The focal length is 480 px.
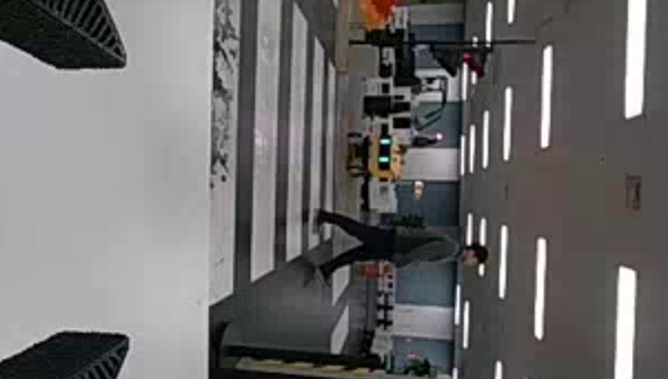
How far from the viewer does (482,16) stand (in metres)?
9.07

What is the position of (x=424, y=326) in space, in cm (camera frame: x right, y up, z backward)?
(180.9, -278.0, -980.4)

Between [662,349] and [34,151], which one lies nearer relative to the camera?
[34,151]

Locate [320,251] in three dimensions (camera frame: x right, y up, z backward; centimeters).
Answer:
(-16.9, -73.0, -564.7)

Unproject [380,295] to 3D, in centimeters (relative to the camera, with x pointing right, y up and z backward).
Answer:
(94.0, -221.1, -1003.7)

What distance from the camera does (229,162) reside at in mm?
2718

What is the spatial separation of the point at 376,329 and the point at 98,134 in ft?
33.01

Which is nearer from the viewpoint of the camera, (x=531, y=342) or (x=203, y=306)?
(x=203, y=306)

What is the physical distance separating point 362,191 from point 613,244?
504.9cm

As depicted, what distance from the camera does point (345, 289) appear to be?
7840 millimetres

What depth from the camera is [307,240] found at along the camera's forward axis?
4843 millimetres

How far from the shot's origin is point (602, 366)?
4190mm

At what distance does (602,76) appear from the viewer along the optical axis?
4.49 meters

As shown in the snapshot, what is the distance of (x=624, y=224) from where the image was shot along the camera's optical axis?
12.828 ft

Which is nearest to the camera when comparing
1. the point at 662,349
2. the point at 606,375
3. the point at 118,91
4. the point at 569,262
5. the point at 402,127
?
the point at 118,91

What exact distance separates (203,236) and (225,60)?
2177 millimetres

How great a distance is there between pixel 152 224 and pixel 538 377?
654.5cm

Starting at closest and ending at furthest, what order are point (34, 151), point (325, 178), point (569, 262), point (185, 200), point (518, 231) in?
1. point (34, 151)
2. point (185, 200)
3. point (569, 262)
4. point (325, 178)
5. point (518, 231)

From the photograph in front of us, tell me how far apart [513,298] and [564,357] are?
2382 millimetres

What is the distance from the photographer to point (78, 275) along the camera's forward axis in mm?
375

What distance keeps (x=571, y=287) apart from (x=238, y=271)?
12.280 feet

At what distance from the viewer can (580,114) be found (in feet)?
16.38

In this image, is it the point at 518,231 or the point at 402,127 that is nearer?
the point at 518,231
